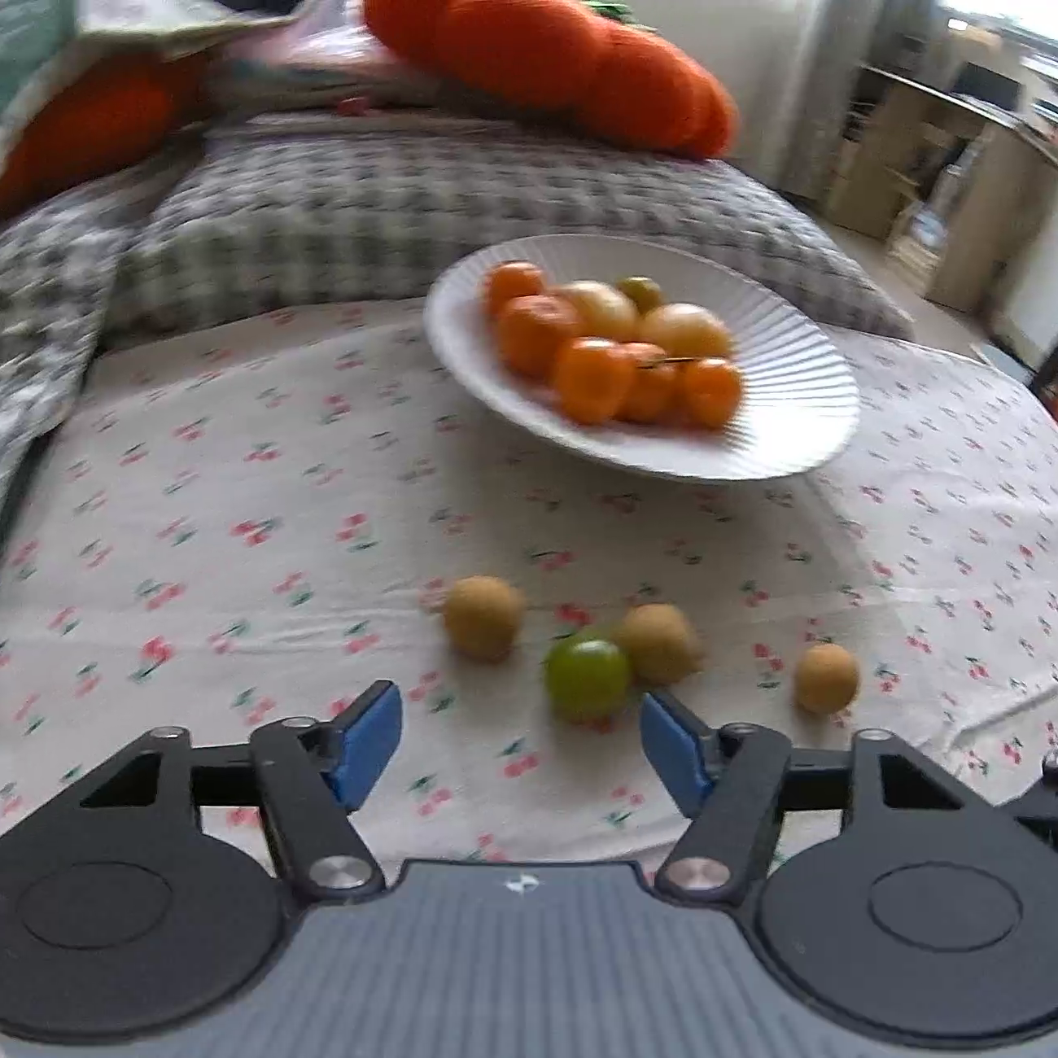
Input: If the photo were a map with north at the top, would the small orange tomato at x=595, y=369 be north of the green fruit at x=586, y=674?
Output: yes
Input: Scanning this photo from bottom to top, which do you reach first, the green fruit at x=586, y=674 or the small orange tomato at x=595, y=369?
Output: the green fruit
